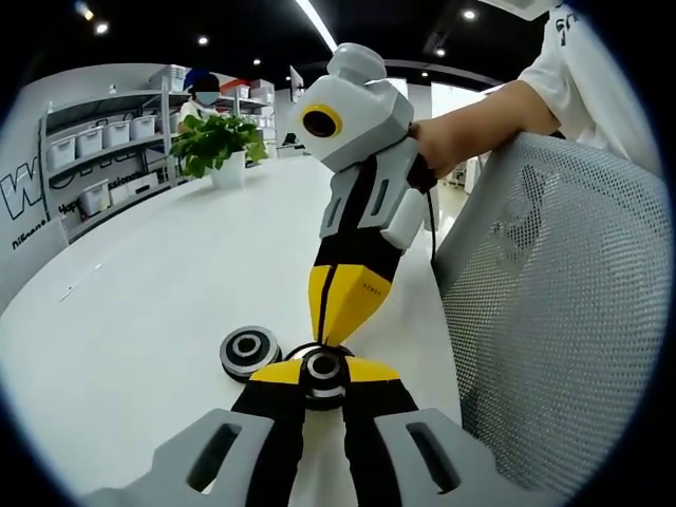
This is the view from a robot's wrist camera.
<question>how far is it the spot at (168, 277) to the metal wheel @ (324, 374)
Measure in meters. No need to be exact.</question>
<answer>roughly 0.25m</answer>
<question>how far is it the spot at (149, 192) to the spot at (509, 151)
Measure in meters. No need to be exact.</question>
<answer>roughly 2.60m</answer>
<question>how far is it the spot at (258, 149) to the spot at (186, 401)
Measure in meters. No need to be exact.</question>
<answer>roughly 0.75m</answer>
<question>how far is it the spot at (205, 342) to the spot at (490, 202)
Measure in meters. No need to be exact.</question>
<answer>roughly 0.31m</answer>
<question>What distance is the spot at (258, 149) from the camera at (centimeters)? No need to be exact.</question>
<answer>roughly 68cm</answer>
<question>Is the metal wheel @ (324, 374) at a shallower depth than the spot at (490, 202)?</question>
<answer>yes</answer>
